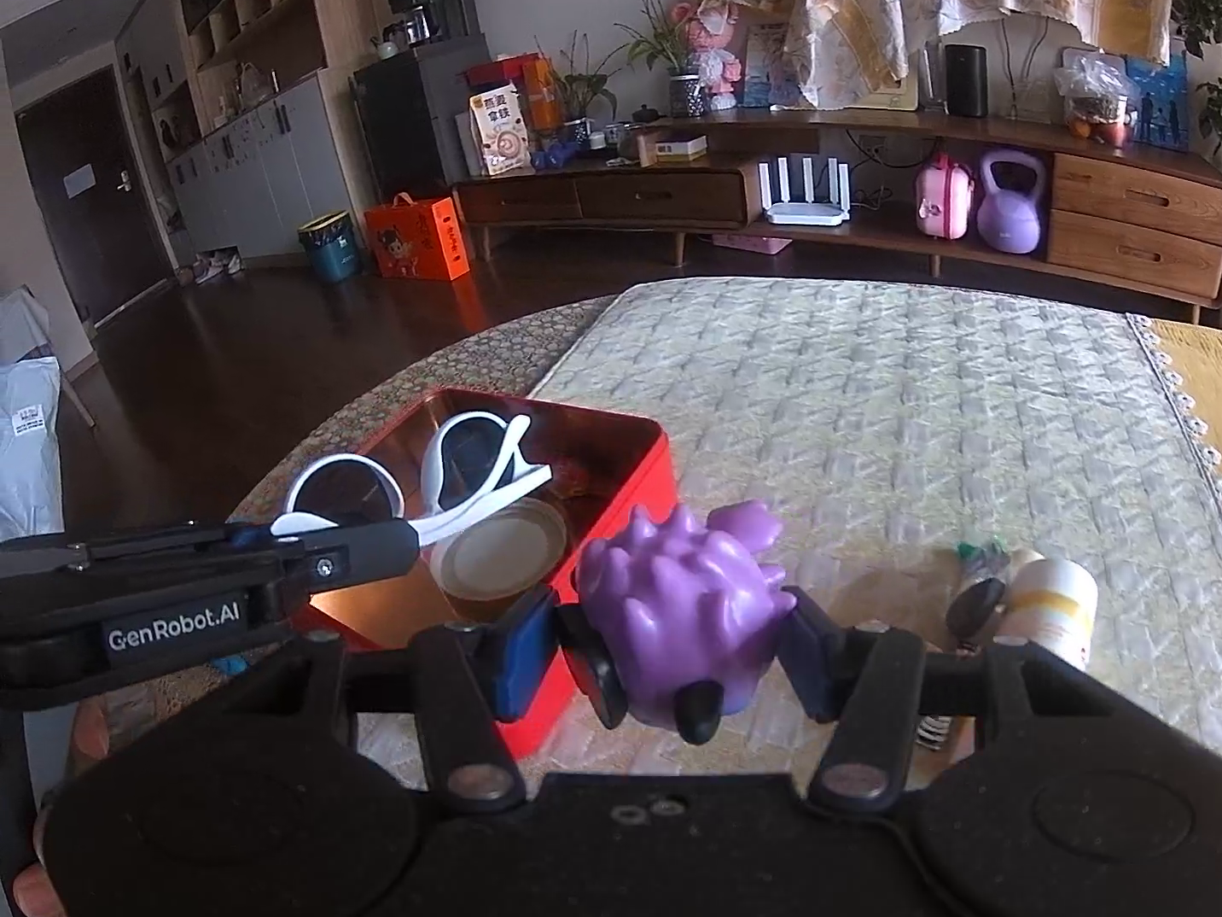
Q: Could a parallel gripper set to 0.7 inches close around the purple spiky toy? (yes/no)
A: no
Q: Compute the depth of the purple spiky toy in camera coordinates. (in inches) Answer in a sentence.
A: The z-distance from the camera to the purple spiky toy is 4.5 inches.
